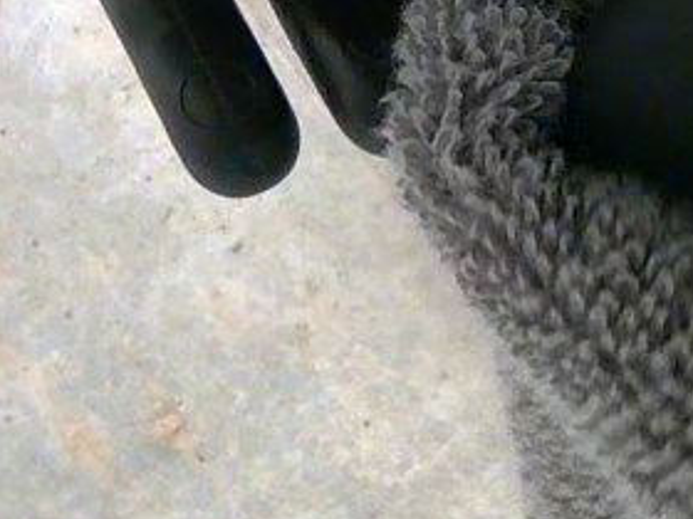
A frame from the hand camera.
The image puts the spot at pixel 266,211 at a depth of 79.4 centimetres.
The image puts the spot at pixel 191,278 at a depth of 78.4 centimetres.
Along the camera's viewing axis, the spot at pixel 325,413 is 77.1 centimetres out.
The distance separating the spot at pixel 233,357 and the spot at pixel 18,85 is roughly 27.2 centimetres.
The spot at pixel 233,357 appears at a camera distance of 77.7 centimetres.
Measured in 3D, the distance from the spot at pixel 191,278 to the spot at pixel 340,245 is 11.6 centimetres.
